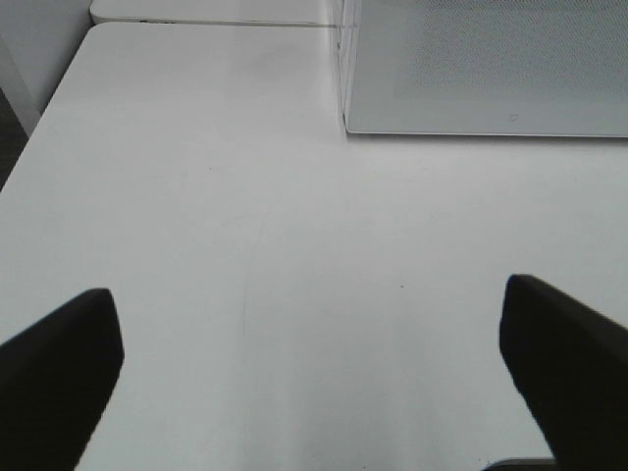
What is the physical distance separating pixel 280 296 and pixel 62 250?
7.88 inches

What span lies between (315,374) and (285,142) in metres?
0.267

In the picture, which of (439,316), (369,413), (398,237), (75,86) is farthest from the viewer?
(75,86)

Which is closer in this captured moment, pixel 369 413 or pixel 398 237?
pixel 369 413

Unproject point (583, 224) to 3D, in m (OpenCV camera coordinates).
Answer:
(0.261, 0.010, 0.470)

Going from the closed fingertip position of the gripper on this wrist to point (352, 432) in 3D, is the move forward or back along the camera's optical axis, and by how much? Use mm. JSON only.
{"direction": "forward", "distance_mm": 219}

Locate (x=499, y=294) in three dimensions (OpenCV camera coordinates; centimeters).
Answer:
(16.1, 6.9, 41.7)

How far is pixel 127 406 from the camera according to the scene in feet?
1.138

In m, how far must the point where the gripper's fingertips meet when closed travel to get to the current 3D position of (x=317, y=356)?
0.267

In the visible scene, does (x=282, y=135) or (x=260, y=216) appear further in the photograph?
(x=282, y=135)

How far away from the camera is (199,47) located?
66.1cm

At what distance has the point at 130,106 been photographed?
57.3cm

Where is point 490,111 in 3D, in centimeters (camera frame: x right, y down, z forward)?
(18.6, -10.8, 51.0)

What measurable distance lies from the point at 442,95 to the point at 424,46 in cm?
6.1

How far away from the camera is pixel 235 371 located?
36.6cm

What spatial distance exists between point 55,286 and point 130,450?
6.27 inches

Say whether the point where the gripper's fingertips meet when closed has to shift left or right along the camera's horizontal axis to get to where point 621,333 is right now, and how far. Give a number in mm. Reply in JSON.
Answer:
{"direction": "right", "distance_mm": 57}

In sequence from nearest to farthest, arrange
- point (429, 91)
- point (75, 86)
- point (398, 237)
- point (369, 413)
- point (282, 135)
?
point (369, 413) → point (398, 237) → point (429, 91) → point (282, 135) → point (75, 86)

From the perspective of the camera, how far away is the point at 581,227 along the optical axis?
468 millimetres

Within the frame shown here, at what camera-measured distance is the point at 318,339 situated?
38.5cm

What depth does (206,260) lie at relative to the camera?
1.416 ft

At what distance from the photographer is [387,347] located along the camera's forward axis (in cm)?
38.2

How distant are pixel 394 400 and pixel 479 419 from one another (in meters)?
0.060

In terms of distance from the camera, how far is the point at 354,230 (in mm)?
459

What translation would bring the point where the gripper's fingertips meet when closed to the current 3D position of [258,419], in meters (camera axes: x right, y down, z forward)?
(-0.038, 0.113, 0.223)

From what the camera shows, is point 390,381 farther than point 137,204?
No

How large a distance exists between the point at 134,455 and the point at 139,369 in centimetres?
6.0
